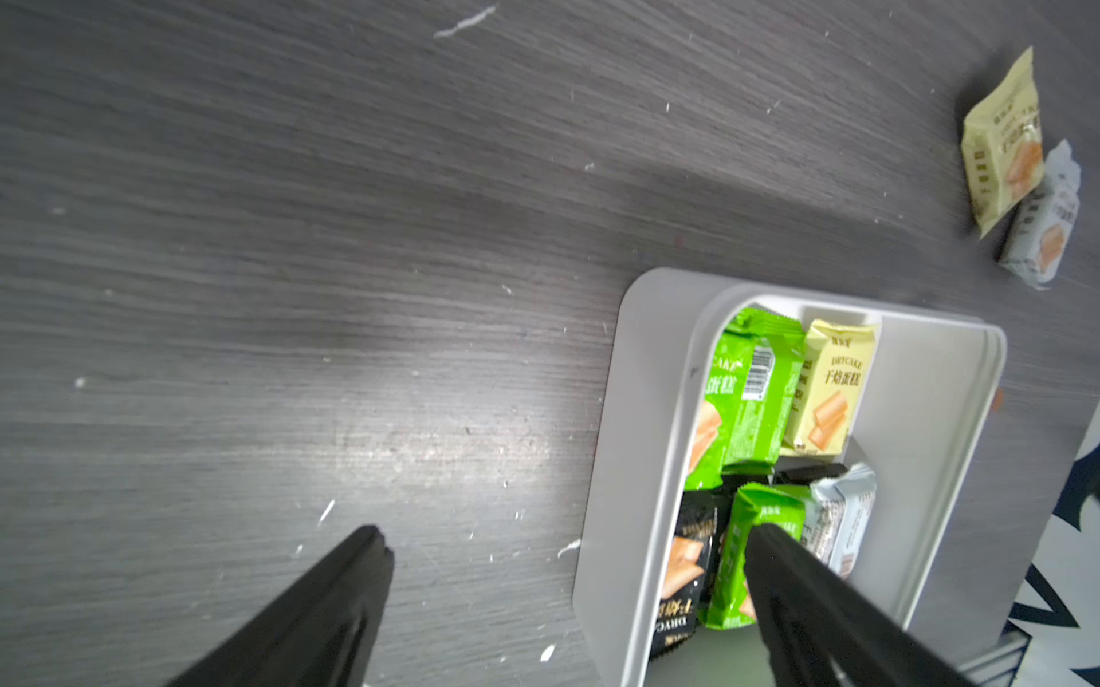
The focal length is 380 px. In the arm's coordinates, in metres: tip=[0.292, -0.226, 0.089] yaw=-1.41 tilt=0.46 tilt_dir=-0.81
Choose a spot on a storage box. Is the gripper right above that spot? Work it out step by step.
Storage box: at (937, 366)
Going straight down, the gripper lands at: (488, 424)
Gap right in the picture ~ 0.230 m
Gap up in the picture ~ 0.009 m
Picture right, in the arm's axes = (cos(yaw), sin(yaw)) = (cos(-1.41), sin(-1.41)) = (0.160, -0.987)
Picture up, in the arm's axes = (-sin(yaw), cos(yaw)) = (0.987, 0.160)
Move = gap right * picture right + gap up * picture up = 0.230 * (0.160, -0.987) + 0.009 * (0.987, 0.160) = (0.046, -0.226) m
Goal = tip + move = (0.292, -0.226) + (0.046, -0.226) = (0.338, -0.452) m
Distance to move = sqrt(0.046**2 + (-0.226)**2) = 0.231 m
Lined up (within 0.02 m)? 0.231 >= 0.02, so no
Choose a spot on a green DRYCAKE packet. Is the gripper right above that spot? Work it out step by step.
Green DRYCAKE packet: at (762, 504)
Going straight down, the gripper lands at: (488, 424)
Gap right in the picture ~ 0.128 m
Gap up in the picture ~ -0.049 m
Picture right, in the arm's axes = (cos(yaw), sin(yaw)) = (cos(-1.41), sin(-1.41)) = (0.160, -0.987)
Picture up, in the arm's axes = (-sin(yaw), cos(yaw)) = (0.987, 0.160)
Move = gap right * picture right + gap up * picture up = 0.128 * (0.160, -0.987) + (-0.049) * (0.987, 0.160) = (-0.028, -0.134) m
Goal = tip + move = (0.292, -0.226) + (-0.028, -0.134) = (0.264, -0.360) m
Distance to move = sqrt((-0.028)**2 + (-0.134)**2) = 0.137 m
Lined up (within 0.02 m)? 0.137 >= 0.02, so no
